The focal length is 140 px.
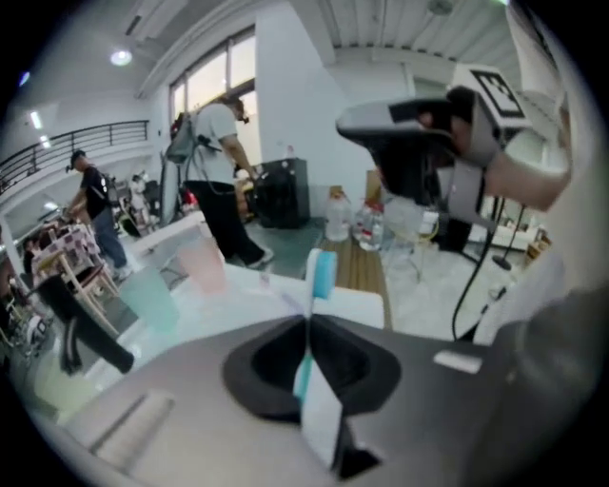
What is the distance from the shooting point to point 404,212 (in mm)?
1450

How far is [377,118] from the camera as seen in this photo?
0.093 m

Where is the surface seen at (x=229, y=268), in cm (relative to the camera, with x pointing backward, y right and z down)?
(-33.6, -19.4, 6.3)

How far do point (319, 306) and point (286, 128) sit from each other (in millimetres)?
2501

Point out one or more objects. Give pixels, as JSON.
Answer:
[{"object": "blue-and-white toothbrush", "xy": [322, 272]}]

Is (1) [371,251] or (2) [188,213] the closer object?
(1) [371,251]

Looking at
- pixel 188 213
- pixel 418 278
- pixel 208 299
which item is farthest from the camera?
pixel 188 213

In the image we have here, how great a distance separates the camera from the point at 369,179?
1915 mm

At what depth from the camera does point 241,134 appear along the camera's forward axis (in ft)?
7.791

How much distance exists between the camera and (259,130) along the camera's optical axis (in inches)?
75.85

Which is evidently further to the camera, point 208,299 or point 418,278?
point 418,278

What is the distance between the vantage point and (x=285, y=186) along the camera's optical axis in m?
1.549

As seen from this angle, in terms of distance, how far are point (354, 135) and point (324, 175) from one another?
7.151 ft

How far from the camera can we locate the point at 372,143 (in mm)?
113

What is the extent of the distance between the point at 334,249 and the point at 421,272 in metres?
1.006

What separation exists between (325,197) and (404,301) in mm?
1660

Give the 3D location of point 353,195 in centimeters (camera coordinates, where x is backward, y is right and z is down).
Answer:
(-209.3, 73.8, -75.7)

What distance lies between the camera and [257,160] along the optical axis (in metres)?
2.565
